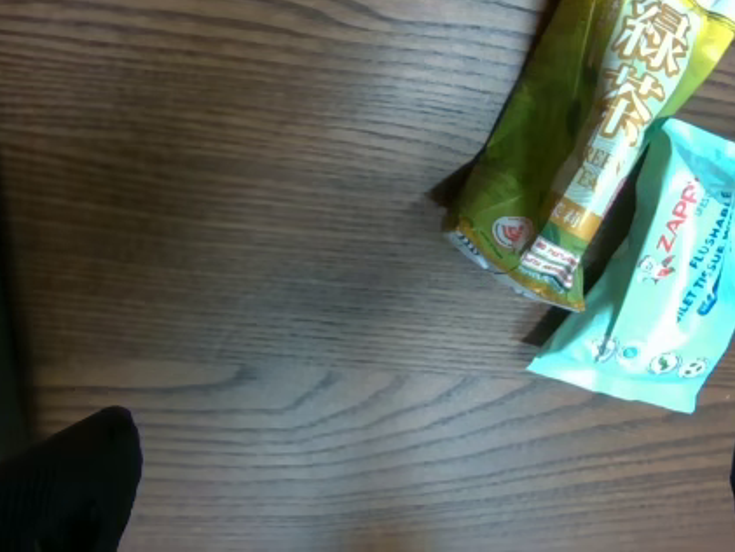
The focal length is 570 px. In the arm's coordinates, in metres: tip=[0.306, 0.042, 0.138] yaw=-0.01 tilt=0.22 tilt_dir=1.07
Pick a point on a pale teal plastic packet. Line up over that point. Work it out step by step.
Pale teal plastic packet: pixel (636, 350)
Where the gripper would land: (387, 227)
Error right in the picture ≈ 0.099 m
Error up in the picture ≈ -0.046 m
Picture right, in the arm's axes = (cos(yaw), sin(yaw)) = (cos(-0.01), sin(-0.01)) = (1.000, -0.010)
Picture up, in the arm's axes = (-sin(yaw), cos(yaw)) = (0.010, 1.000)
Move = error right × picture right + error up × picture up = 0.099 × (1.000, -0.010) + (-0.046) × (0.010, 1.000) = (0.099, -0.047) m
Target = tip + move = (0.306, 0.042) + (0.099, -0.047) = (0.405, -0.005) m
Length of the move = √(0.099² + (-0.047)²) = 0.110 m
Lined up before moving (within 0.02 m)? 0.110 ≥ 0.02, so no
